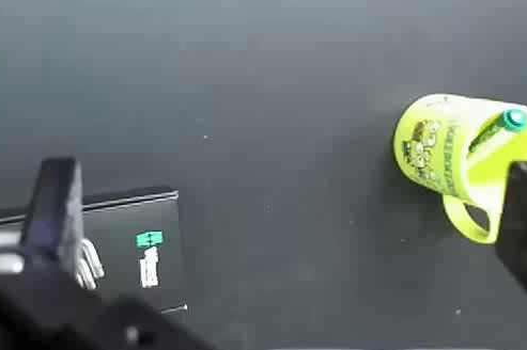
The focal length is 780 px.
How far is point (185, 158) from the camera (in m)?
0.647
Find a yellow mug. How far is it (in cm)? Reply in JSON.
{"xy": [465, 133], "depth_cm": 60.7}
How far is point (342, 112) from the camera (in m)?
0.679
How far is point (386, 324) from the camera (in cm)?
71.6
